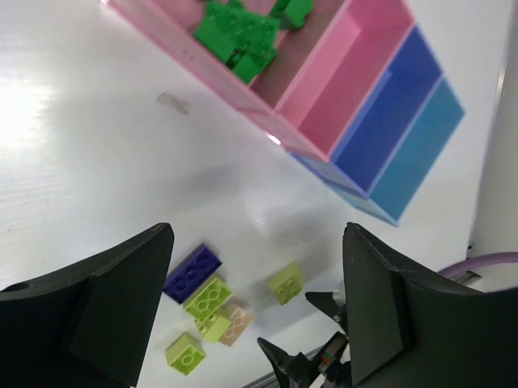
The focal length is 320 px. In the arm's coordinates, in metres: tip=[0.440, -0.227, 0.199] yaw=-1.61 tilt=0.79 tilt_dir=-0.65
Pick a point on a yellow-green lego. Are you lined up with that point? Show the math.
Yellow-green lego: pixel (286, 284)
Where the gripper would land, going straight down: (158, 171)
Error right in the image ≈ 0.143 m
Error up in the image ≈ -0.154 m
Image right, in the arm's axes = (cos(yaw), sin(yaw)) = (cos(-1.61), sin(-1.61)) = (-0.039, -0.999)
Image up, in the arm's axes = (-sin(yaw), cos(yaw)) = (0.999, -0.039)
Move = error right × image right + error up × image up = 0.143 × (-0.039, -0.999) + (-0.154) × (0.999, -0.039) = (-0.159, -0.137) m
Target = tip + move = (0.440, -0.227) + (-0.159, -0.137) = (0.281, -0.364) m
Distance to move = √((-0.159)² + (-0.137)²) = 0.210 m
Lined up (within 0.02 m)? 0.210 ≥ 0.02, so no
